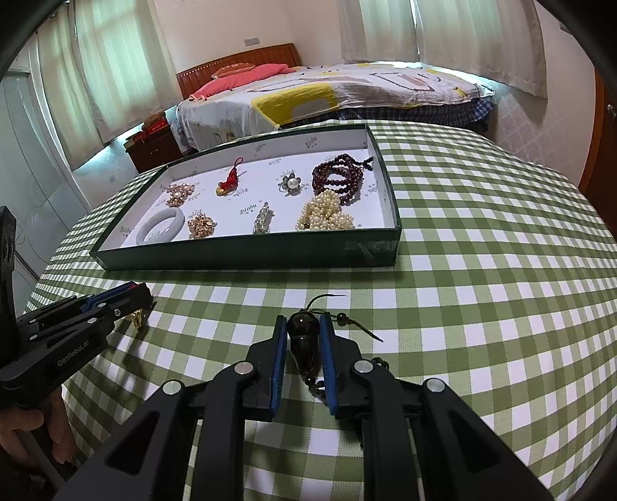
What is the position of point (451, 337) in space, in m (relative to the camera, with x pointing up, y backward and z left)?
(-0.043, -0.114, -0.088)

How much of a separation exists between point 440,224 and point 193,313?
0.212 m

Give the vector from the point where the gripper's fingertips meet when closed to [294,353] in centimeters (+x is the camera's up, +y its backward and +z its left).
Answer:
(-0.9, 1.5, 0.5)

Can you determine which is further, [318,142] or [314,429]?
[318,142]

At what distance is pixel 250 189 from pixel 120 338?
0.213 meters

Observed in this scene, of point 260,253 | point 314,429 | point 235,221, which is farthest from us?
point 235,221

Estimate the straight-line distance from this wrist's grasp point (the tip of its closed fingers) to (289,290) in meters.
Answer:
0.038

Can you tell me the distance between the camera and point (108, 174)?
5.651 ft

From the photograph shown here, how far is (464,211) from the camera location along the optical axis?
17.9 centimetres

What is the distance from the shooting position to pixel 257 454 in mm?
93

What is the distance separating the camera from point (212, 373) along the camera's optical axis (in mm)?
128

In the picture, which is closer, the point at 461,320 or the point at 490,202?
the point at 461,320

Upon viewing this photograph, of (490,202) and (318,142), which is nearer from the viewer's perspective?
(490,202)

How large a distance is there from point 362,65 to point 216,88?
1.213 m

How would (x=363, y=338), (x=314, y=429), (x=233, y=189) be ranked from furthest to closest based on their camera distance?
(x=233, y=189) > (x=363, y=338) > (x=314, y=429)

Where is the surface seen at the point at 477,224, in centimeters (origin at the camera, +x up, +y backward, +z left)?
(3.6, -16.6, -15.7)

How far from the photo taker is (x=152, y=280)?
0.197 m

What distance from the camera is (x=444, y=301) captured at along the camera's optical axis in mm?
131

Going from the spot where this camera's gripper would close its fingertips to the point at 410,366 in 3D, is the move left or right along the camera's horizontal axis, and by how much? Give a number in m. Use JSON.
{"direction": "right", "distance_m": 0.058}

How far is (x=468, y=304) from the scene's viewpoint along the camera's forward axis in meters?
0.124

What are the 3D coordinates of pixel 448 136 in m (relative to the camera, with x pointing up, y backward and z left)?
(0.250, -0.346, -0.286)

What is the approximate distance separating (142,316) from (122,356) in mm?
41

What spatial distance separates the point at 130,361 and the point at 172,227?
15.0cm

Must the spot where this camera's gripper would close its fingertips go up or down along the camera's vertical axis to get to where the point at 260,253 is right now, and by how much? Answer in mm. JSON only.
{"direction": "up", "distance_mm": 44}

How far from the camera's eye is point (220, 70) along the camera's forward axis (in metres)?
1.573

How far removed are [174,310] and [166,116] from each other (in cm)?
247.1

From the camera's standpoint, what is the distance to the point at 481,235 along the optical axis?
0.516ft
